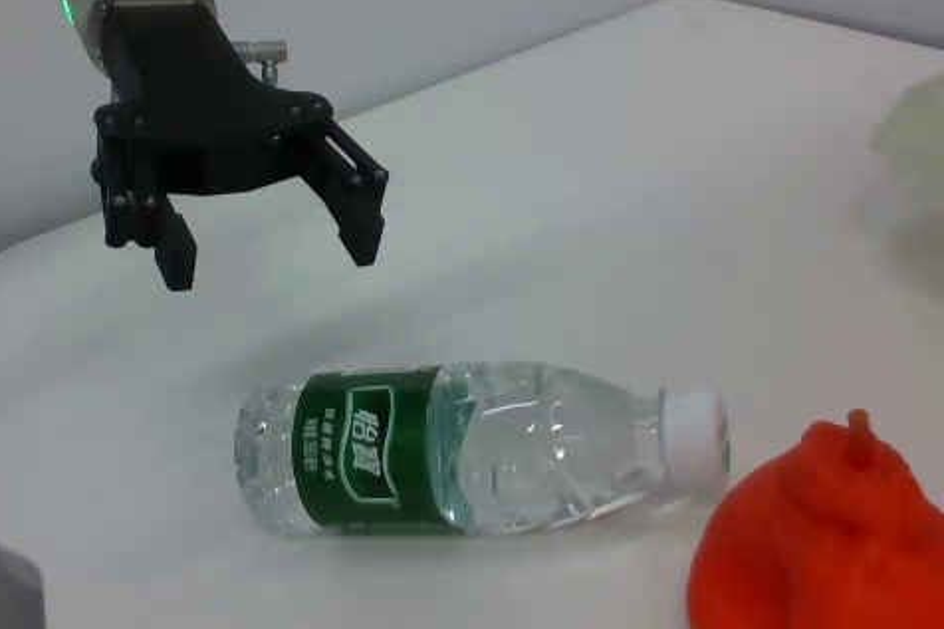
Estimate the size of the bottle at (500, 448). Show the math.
Physical span ≈ 18.0 cm
Edges: (235, 458), (726, 440)
Span in the image = √((726 - 235)² + (458 - 440)²) = 491 px
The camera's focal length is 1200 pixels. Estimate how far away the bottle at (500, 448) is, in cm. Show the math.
Distance = focal length × physical span / span in the image = 1200 × 18.0 / 491 = 44.0 cm
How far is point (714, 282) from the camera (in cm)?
56.1
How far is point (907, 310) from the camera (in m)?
0.50
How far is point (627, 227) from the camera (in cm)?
63.7
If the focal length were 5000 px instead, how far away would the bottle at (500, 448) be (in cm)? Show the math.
Distance = focal length × physical span / span in the image = 5000 × 18.0 / 491 = 183.3 cm
